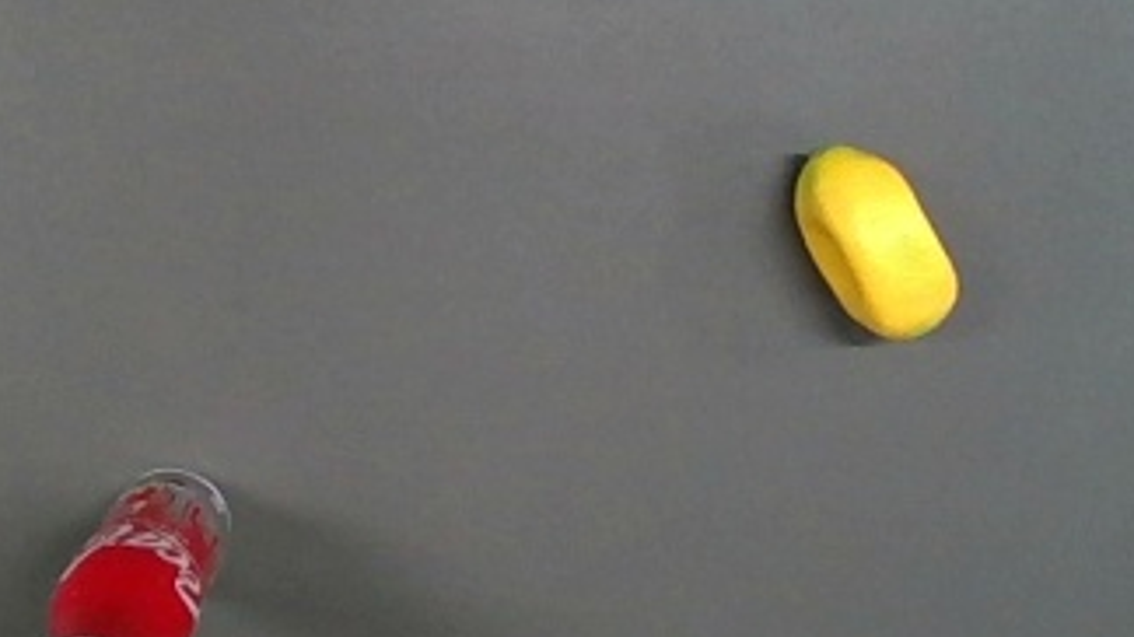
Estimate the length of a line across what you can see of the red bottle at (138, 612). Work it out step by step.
True size ≈ 4.9 cm
Endpoints: (62, 584), (189, 632)
Size in the image = √((189 − 62)² + (632 − 584)²) = 136 px
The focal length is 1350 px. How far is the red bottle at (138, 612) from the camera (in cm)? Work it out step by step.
Depth = focal length × true size ÷ size in the image = 1350 × 4.9 ÷ 136 = 48.6 cm
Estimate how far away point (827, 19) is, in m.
0.58
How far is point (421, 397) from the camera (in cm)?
60.0
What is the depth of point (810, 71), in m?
0.58
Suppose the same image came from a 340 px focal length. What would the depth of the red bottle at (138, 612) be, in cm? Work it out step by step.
Depth = focal length × true size ÷ size in the image = 340 × 4.9 ÷ 136 = 12.3 cm
